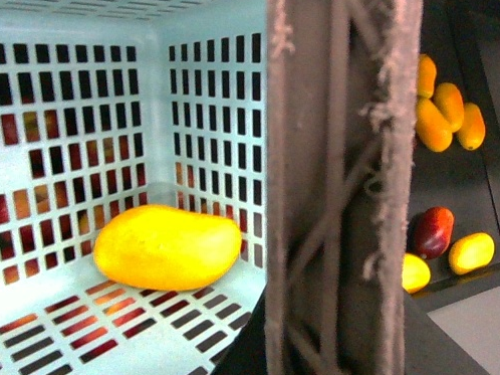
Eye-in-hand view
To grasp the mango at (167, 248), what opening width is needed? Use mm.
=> My estimate is 62 millimeters.
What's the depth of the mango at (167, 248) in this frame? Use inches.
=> Close to 11.4 inches.
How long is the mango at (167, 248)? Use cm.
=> 10.7 centimeters end to end.
